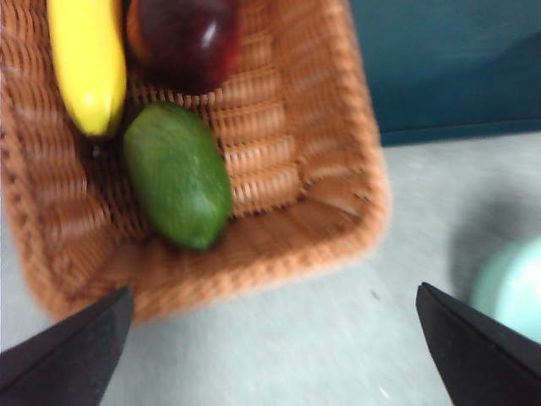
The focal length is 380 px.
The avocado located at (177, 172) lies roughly 4.0 in from the fingertips.
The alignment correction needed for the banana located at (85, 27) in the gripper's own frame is 4.0 in to the left and 3.4 in up.
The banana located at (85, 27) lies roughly 7.1 in from the fingertips.
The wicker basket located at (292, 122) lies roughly 6.5 in from the fingertips.
